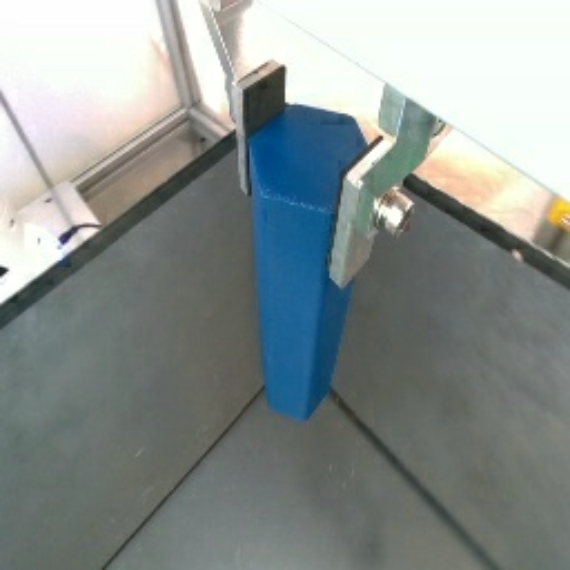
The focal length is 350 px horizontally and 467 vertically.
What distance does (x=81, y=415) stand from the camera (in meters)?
0.353

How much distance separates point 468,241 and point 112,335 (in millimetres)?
377

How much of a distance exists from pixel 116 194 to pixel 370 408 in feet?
2.300

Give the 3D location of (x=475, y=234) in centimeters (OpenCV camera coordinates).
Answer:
(19.9, -4.0, 34.9)

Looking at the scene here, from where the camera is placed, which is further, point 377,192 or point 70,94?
point 70,94

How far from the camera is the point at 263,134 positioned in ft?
0.467

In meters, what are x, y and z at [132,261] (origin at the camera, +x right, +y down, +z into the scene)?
(-0.158, -0.021, 0.377)

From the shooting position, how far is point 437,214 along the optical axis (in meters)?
0.371

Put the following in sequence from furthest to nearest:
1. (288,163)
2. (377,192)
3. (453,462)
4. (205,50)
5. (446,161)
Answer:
(205,50)
(446,161)
(453,462)
(288,163)
(377,192)

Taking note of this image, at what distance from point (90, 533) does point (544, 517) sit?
435 mm

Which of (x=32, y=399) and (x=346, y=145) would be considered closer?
(x=346, y=145)

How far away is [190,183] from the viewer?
40.7 centimetres

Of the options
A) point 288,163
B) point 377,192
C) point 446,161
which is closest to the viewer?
point 377,192

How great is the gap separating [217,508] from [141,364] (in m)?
0.147

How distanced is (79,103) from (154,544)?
2.248 ft

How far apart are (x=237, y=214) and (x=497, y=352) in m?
0.302

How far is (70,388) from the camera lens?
349mm

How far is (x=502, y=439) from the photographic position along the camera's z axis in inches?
12.95

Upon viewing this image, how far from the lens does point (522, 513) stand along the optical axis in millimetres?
318

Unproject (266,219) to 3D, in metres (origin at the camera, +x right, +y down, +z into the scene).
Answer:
(-0.005, -0.019, 0.130)

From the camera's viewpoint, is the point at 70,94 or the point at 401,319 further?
the point at 70,94

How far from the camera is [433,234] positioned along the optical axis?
0.372m

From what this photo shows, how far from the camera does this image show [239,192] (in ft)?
1.419
